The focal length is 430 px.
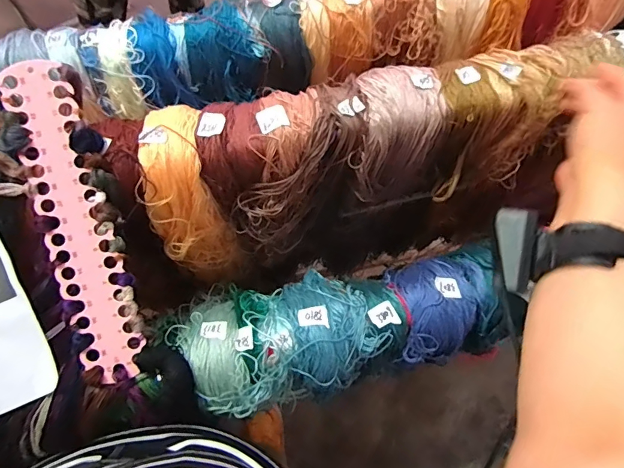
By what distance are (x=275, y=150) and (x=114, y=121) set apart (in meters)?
0.157

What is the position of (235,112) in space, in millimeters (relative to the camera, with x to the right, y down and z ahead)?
(-75, -118, 414)

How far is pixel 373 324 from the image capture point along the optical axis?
431 mm

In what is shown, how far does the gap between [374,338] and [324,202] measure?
16.3 cm

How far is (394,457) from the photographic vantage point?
4.280 ft

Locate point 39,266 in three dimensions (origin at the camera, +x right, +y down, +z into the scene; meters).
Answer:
(-0.257, 0.030, 0.396)

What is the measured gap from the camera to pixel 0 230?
1.237 feet

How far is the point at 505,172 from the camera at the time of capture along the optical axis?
0.533 m

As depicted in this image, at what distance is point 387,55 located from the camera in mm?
573

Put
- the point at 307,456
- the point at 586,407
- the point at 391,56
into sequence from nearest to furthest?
the point at 586,407 → the point at 391,56 → the point at 307,456

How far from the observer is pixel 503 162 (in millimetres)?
523

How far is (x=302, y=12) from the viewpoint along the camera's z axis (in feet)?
1.698

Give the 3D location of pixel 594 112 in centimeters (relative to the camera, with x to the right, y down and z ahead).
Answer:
(24.5, -10.6, 38.3)

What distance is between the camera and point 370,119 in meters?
0.422

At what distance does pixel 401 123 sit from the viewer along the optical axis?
0.427 metres

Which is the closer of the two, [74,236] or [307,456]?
[74,236]

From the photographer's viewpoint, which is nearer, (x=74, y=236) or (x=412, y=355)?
(x=74, y=236)

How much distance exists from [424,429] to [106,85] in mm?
1228

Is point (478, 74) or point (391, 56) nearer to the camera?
point (478, 74)

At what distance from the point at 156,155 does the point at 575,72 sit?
0.426 meters

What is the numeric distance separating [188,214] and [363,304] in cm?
19.9

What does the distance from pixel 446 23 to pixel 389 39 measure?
7.3cm

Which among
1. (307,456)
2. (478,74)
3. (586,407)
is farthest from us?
(307,456)
